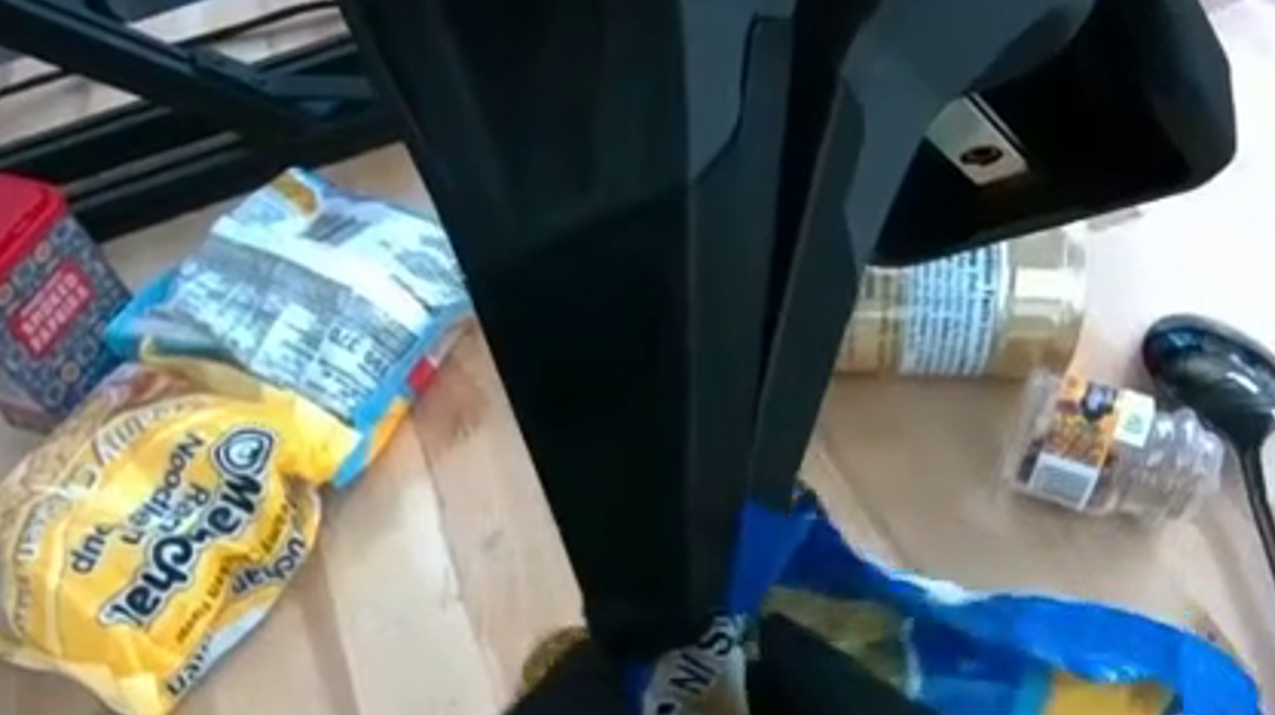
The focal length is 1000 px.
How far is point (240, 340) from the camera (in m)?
0.37
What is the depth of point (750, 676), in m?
0.10
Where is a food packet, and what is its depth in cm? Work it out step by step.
Location: (136, 542)
Opposite edges: (37, 667), (262, 385)
Apparent size = √((262 − 37)² + (667 − 385)²) = 361 px
Real size ≈ 11.7 cm
Distance from the camera = focal length × real size / apparent size = 1000 × 11.7 / 361 = 32.4 cm
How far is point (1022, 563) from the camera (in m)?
0.33
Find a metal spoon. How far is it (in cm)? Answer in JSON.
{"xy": [1221, 374], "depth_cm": 34.3}
